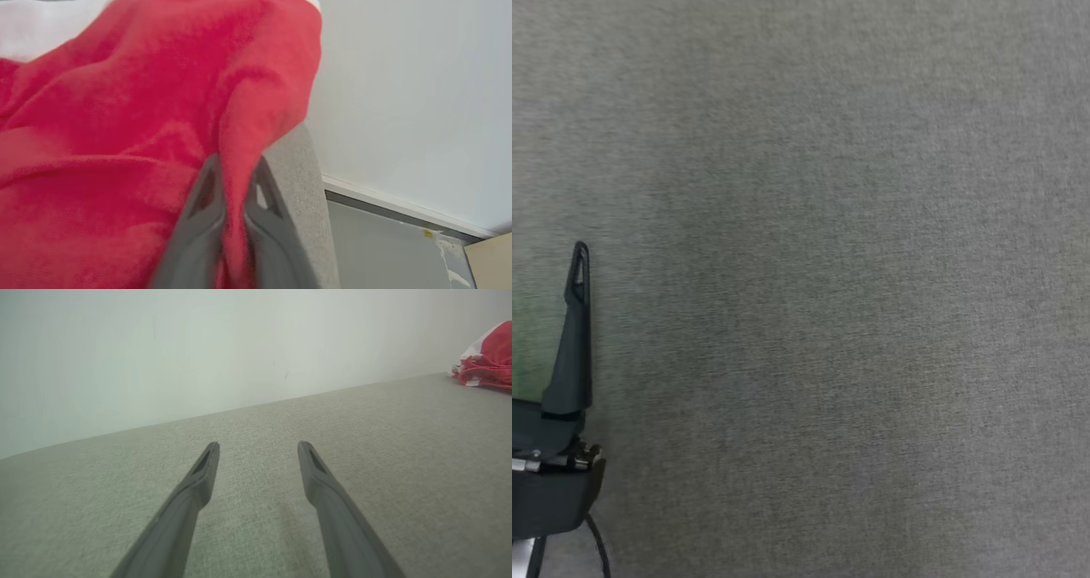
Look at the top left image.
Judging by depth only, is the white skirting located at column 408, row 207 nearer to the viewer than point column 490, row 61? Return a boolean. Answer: False
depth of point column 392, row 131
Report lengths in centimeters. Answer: Around 51.5 cm.
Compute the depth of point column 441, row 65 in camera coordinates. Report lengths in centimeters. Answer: About 42.7 cm.
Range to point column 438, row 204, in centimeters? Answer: Somewhere near 67.5 cm.
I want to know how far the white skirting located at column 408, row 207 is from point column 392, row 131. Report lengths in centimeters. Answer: 21.6 cm or so.
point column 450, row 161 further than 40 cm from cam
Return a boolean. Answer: True
